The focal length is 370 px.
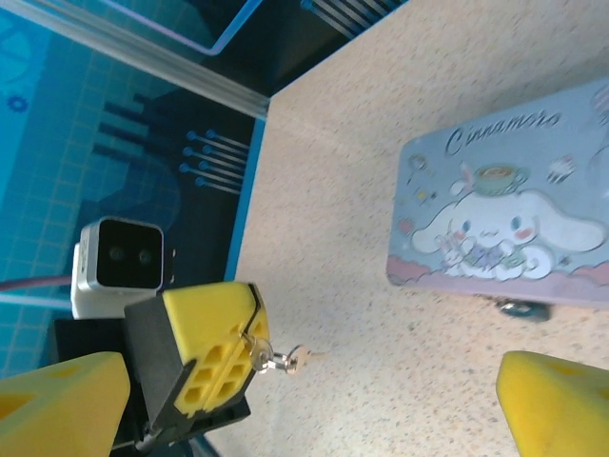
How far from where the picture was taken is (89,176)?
2.267ft

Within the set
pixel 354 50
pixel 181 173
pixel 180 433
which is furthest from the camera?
pixel 181 173

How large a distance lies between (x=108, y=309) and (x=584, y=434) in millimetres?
222

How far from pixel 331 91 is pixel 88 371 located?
59.6 cm

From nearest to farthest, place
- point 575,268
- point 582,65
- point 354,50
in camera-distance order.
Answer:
point 575,268, point 582,65, point 354,50

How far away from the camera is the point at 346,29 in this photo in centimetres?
60.2

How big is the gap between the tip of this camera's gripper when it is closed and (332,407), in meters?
0.386

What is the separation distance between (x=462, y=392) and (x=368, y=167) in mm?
286

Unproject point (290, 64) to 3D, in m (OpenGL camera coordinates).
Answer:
(-0.030, 0.328, -0.724)

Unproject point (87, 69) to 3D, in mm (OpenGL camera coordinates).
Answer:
(-411, 307, -693)

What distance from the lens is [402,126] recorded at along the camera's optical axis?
449mm

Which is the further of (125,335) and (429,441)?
(429,441)

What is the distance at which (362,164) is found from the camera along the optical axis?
499 millimetres

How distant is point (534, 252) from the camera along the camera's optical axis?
0.724 ft

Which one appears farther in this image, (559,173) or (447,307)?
(447,307)

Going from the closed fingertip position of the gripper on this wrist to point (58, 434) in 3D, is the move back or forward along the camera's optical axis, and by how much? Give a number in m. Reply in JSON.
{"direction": "back", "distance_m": 0.022}

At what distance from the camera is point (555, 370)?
7.8cm

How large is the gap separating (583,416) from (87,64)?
85.3 centimetres

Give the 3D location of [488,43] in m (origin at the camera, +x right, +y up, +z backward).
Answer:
(0.185, 0.191, -0.373)

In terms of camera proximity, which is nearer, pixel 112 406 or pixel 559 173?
pixel 112 406

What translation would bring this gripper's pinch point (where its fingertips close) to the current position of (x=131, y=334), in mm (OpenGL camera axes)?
(-84, -14, -82)

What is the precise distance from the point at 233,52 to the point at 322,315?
0.535m

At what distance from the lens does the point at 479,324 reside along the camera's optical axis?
31.6 cm

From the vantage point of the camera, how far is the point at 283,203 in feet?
2.160

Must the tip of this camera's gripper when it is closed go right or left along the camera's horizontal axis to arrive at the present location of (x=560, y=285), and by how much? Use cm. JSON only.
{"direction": "right", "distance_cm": 14.1}

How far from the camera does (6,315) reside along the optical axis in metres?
0.615

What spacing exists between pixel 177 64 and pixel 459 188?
0.691m
